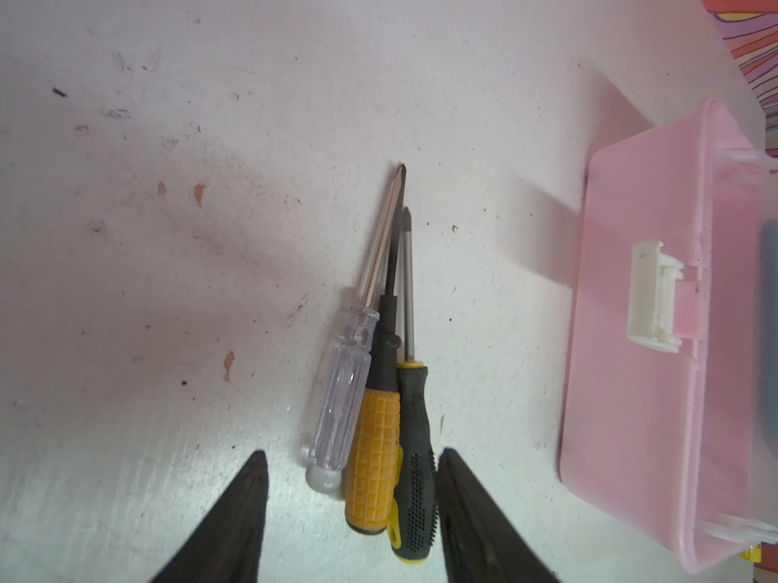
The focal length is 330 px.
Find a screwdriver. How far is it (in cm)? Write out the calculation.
Pixel: (332, 438)
Edges: (319, 492), (397, 169)
Apparent size = √((397 - 319)² + (492 - 169)²) = 332 px
Actual size ≈ 14.8 cm
Depth = focal length · actual size / apparent size = 330 · 14.8 / 332 = 14.7 cm
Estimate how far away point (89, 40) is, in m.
0.112
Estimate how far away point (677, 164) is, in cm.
20.8
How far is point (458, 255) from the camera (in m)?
0.194
